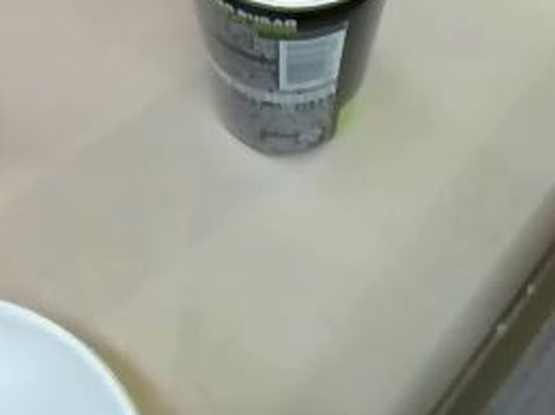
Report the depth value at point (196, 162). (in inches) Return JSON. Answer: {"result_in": 10.7}
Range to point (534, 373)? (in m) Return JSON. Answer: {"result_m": 0.254}
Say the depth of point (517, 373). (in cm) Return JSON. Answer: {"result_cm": 25.3}
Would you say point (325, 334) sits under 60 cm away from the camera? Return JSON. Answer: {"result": true}
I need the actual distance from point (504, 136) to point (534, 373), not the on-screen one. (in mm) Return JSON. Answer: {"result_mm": 86}
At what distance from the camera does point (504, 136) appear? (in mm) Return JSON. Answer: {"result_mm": 275}
